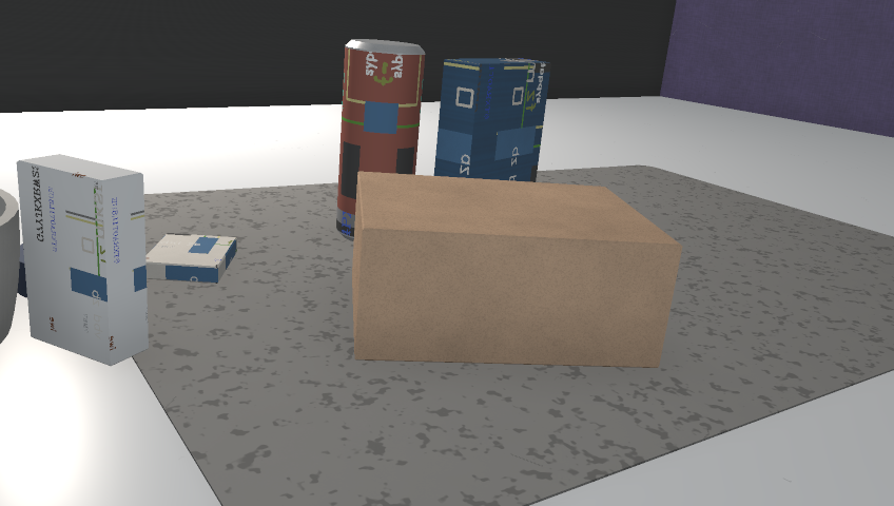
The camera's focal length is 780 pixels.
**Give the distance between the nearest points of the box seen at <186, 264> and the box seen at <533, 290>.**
about 7 cm

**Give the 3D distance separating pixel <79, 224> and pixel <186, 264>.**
about 12 cm

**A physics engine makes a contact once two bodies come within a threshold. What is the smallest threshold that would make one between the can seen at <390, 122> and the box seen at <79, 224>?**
about 20 cm

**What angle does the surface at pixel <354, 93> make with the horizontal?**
about 90 degrees

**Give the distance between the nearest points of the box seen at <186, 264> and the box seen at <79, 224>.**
about 6 cm

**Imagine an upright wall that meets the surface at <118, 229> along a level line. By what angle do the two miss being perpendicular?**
about 90 degrees

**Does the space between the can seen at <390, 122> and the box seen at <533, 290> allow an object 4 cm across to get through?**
yes

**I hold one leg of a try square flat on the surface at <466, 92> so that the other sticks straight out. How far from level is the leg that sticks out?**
about 0 degrees

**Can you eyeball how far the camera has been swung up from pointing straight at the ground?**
about 72 degrees

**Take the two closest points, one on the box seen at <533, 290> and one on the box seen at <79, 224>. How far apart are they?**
about 9 cm

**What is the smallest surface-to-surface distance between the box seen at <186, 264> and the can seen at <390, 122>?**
about 8 cm

